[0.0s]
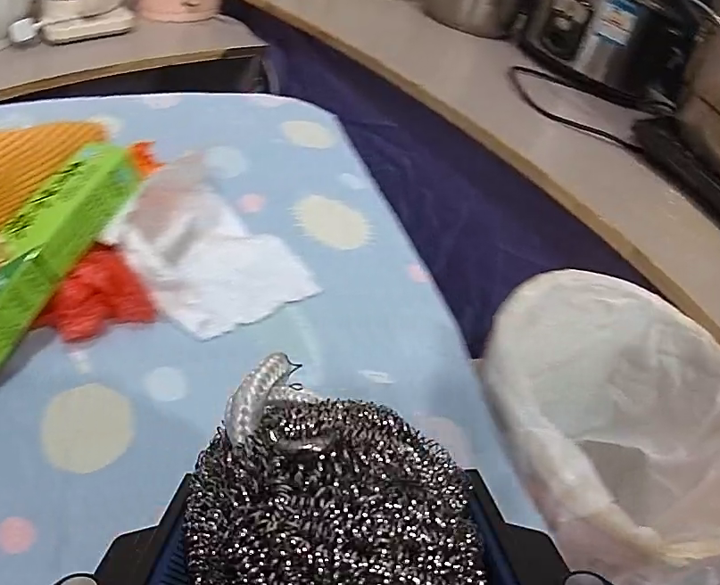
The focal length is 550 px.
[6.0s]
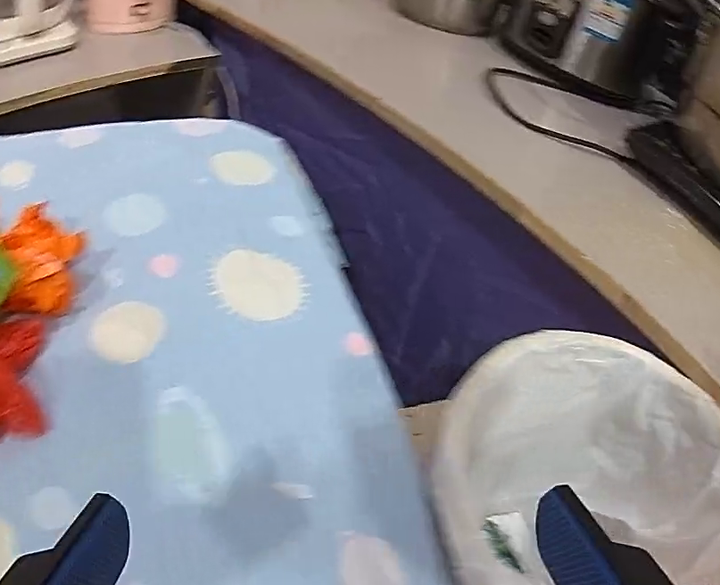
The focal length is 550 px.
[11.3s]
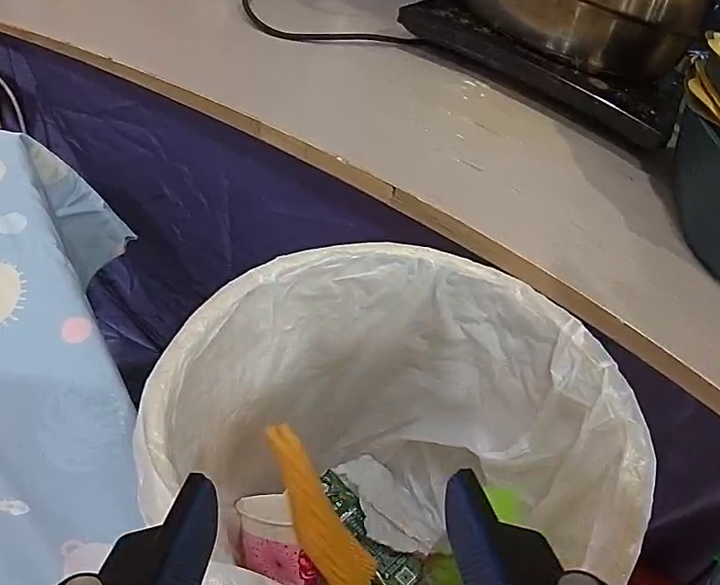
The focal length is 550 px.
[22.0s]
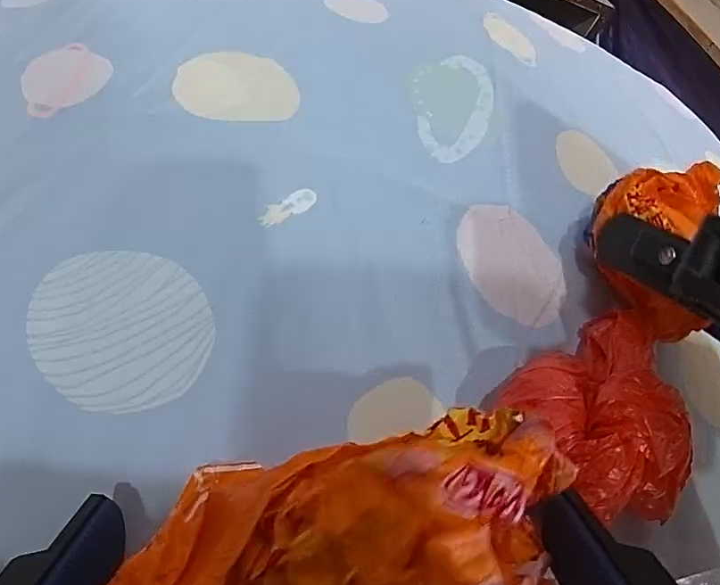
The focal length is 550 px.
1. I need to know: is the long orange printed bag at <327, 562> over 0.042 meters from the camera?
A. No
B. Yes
B
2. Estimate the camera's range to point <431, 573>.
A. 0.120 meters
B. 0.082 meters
B
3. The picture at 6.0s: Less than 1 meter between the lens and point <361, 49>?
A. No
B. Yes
B
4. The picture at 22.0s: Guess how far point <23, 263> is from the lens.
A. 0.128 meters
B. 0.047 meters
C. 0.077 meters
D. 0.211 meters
A
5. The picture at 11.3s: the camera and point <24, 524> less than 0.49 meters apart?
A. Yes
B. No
A
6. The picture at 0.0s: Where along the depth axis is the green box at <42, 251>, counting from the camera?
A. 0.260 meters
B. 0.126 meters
A
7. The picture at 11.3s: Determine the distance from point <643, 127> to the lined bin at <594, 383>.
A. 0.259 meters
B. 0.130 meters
A
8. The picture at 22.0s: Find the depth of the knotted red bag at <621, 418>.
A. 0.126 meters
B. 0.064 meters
A
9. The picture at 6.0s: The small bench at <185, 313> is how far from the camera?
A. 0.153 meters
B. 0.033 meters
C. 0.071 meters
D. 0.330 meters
D
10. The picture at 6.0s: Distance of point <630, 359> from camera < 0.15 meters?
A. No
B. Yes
A
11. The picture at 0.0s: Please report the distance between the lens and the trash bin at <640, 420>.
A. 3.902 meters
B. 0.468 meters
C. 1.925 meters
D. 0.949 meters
B
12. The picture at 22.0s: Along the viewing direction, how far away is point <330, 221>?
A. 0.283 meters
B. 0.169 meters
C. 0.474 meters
B
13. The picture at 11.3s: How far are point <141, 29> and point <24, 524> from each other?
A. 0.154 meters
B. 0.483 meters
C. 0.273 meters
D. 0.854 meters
B
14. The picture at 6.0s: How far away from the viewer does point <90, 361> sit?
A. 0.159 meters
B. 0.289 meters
B
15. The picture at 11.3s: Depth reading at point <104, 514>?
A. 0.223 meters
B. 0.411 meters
A
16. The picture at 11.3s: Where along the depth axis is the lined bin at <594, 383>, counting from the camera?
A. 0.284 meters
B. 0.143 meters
A
